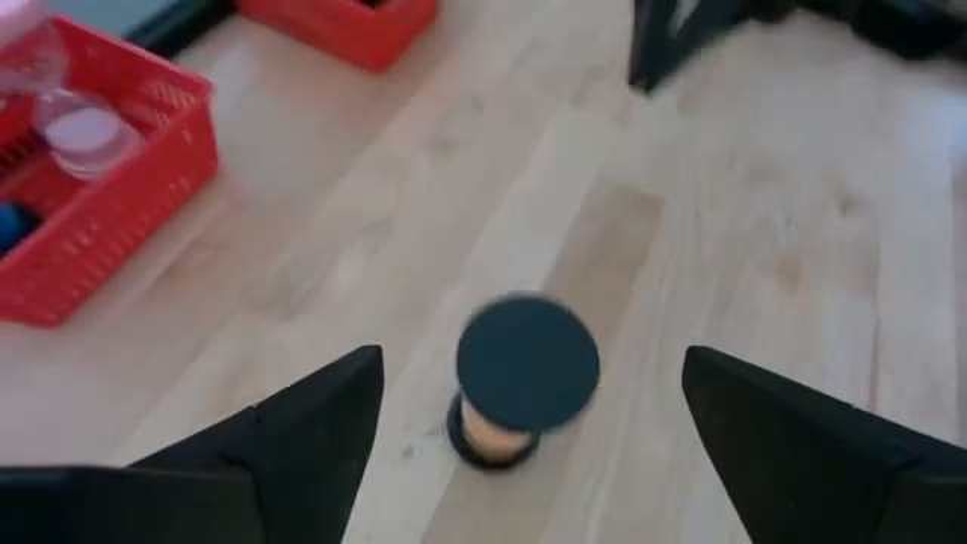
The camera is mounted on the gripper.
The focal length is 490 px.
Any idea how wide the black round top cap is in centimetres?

4.4 centimetres

